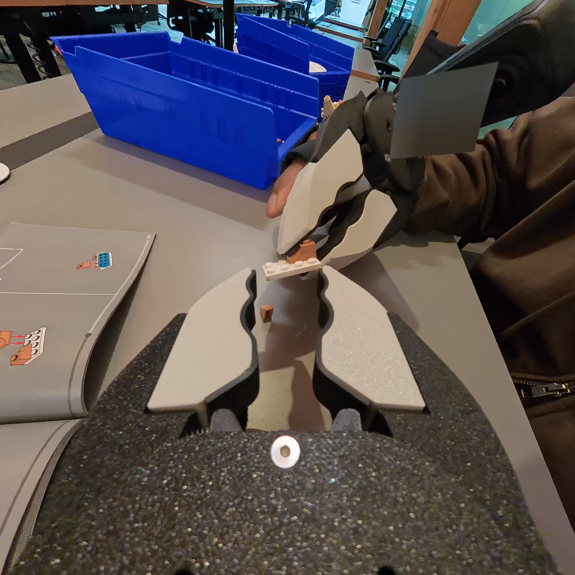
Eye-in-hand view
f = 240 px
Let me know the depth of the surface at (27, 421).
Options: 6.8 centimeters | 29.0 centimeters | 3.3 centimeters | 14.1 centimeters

14.1 centimeters

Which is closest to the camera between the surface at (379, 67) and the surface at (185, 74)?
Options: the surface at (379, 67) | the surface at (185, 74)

the surface at (185, 74)

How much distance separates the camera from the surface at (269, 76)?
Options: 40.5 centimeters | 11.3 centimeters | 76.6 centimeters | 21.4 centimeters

40.5 centimeters

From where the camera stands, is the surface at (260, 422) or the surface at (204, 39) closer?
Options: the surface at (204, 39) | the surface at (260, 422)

the surface at (260, 422)

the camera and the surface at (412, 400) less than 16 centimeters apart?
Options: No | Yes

Yes

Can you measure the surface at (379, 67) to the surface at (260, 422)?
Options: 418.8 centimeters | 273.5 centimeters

273.5 centimeters

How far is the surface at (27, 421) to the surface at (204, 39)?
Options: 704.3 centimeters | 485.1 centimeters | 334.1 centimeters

485.1 centimeters

